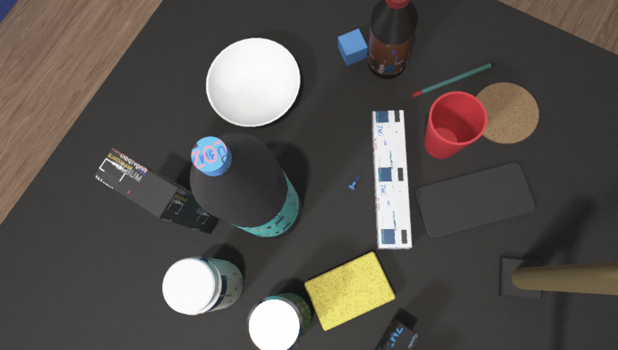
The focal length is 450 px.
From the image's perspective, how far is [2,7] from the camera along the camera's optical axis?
1.55 metres

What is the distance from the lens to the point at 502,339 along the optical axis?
0.61 m

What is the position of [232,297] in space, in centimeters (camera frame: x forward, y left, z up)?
(60.5, 10.2, -16.4)

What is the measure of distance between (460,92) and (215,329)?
0.46 metres

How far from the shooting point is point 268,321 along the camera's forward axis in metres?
0.52

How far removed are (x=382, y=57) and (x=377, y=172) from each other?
162mm

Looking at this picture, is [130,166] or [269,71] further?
[269,71]

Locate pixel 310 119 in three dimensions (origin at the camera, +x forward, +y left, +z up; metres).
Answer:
(0.702, -0.002, 0.086)

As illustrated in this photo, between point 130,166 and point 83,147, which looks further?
point 83,147

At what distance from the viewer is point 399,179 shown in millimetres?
631

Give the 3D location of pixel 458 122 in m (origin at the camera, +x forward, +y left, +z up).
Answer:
(0.641, -0.211, 0.074)

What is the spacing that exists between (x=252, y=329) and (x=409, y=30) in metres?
0.41

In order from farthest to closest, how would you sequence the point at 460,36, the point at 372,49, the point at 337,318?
the point at 460,36
the point at 372,49
the point at 337,318

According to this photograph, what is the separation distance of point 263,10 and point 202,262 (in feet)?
1.43

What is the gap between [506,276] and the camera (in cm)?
61.1

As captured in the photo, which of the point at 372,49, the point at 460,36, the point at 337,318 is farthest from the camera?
the point at 460,36

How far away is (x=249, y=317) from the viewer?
20.74 inches

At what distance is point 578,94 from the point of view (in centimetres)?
67.3

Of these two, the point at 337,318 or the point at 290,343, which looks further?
the point at 337,318

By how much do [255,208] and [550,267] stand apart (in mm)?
334

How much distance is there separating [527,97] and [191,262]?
53.1 cm

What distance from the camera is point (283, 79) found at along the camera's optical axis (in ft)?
2.33

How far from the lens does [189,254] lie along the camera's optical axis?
67.2cm
